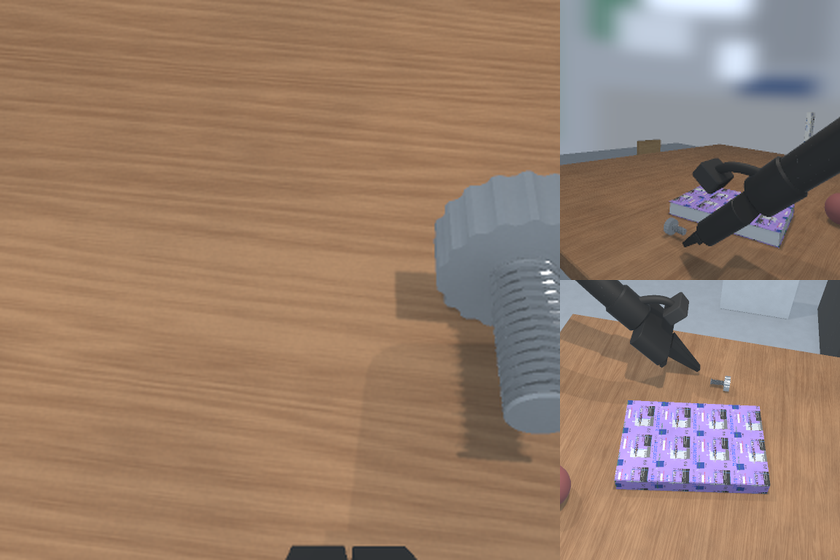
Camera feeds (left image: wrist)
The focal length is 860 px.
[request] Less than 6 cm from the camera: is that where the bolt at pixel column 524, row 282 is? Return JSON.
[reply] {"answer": false}
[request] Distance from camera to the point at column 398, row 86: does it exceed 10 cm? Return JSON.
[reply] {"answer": true}
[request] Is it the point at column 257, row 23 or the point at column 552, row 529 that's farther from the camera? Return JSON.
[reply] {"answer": "point at column 257, row 23"}
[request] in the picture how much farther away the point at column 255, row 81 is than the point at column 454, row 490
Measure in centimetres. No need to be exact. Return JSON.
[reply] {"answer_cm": 6}
